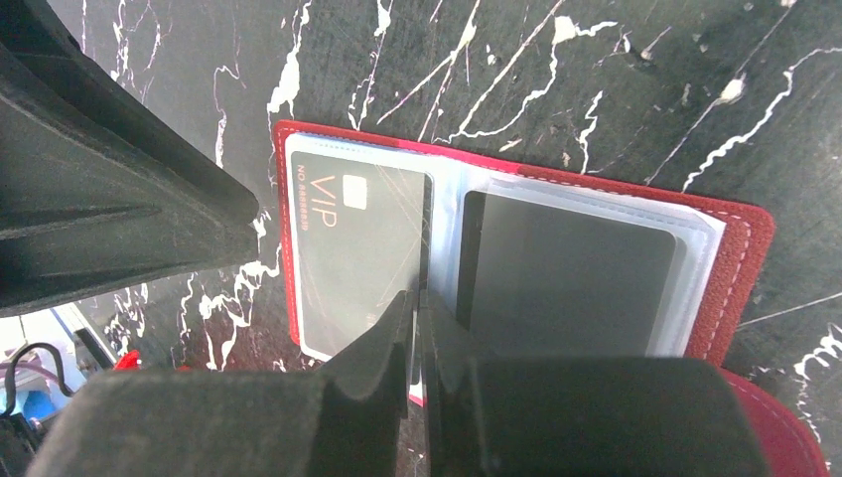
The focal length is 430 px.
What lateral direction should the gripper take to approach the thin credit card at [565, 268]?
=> Right
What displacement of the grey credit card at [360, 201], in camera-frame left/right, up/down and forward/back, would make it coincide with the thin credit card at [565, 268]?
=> 2.3 inches right, then 0.8 inches down, then 1.5 inches back
